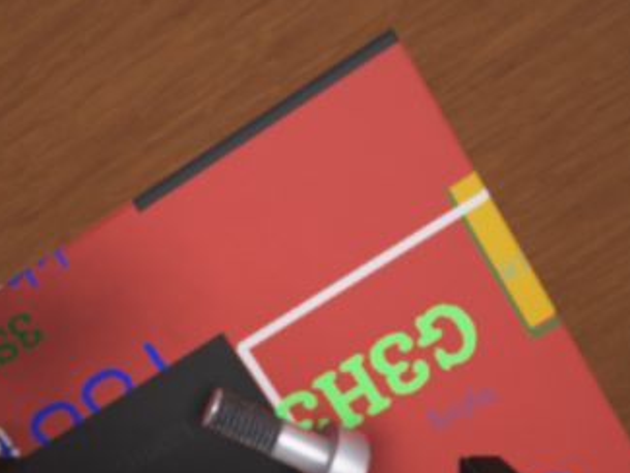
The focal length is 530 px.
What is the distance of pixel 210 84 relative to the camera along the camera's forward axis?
2.720 ft

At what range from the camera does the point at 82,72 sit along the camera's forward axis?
0.79 m

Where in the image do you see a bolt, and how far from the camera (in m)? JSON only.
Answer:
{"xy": [297, 446], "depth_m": 0.150}

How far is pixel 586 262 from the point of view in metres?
0.96

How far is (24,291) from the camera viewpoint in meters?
0.15

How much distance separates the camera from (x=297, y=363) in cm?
16.5

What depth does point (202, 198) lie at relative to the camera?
0.16m

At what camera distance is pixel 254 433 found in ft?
0.48

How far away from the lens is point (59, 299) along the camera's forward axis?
0.494ft
